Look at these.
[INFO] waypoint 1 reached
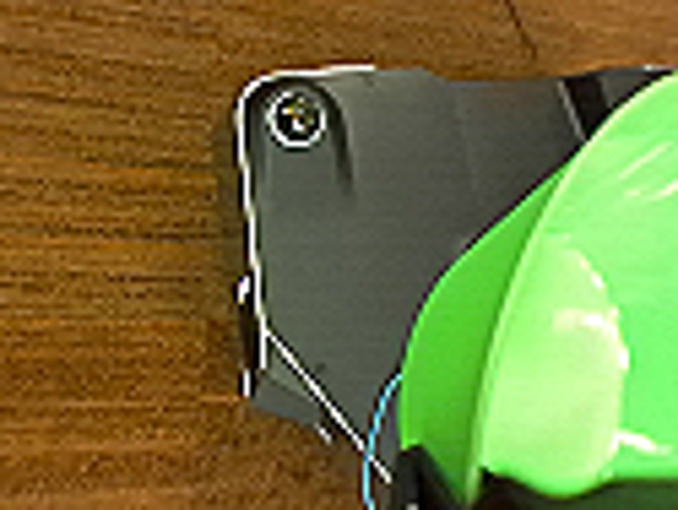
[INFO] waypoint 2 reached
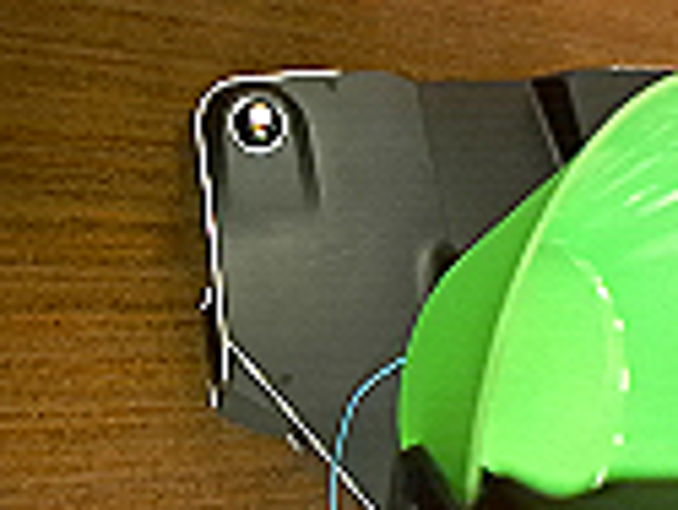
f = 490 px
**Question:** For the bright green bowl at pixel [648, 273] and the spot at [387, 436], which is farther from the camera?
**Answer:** spot at [387, 436]

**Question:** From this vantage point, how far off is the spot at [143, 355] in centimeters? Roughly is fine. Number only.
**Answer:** 69

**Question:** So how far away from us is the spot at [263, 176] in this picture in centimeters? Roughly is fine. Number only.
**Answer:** 47

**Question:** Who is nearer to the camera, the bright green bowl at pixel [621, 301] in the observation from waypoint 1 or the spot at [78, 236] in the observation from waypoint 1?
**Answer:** bright green bowl at pixel [621, 301] in the observation from waypoint 1

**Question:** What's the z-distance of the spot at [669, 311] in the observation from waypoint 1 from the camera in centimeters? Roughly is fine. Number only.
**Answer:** 19

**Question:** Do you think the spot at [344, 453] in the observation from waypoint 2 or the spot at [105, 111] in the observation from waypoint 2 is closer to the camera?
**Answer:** spot at [344, 453] in the observation from waypoint 2

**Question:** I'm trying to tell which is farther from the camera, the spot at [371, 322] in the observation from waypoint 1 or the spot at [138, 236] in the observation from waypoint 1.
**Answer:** spot at [138, 236] in the observation from waypoint 1

